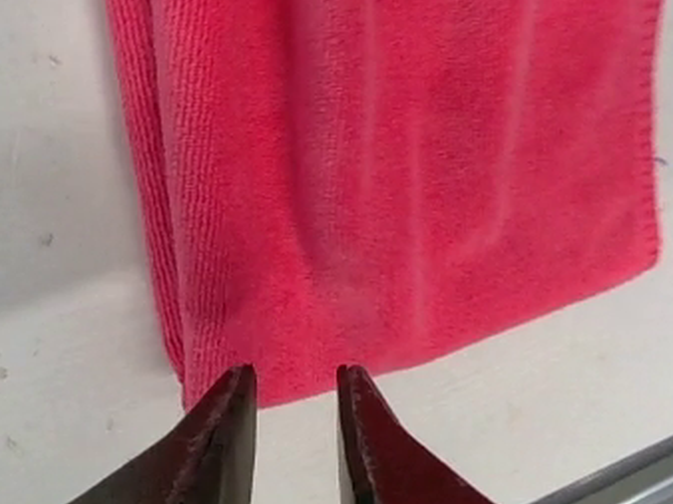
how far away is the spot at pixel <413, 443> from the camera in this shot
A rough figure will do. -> about 103 mm
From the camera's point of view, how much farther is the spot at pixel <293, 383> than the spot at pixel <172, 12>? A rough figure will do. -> about 47 mm
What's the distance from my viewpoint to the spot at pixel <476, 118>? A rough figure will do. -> about 185 mm
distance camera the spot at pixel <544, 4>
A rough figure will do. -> about 180 mm
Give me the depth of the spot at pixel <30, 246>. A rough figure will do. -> about 172 mm
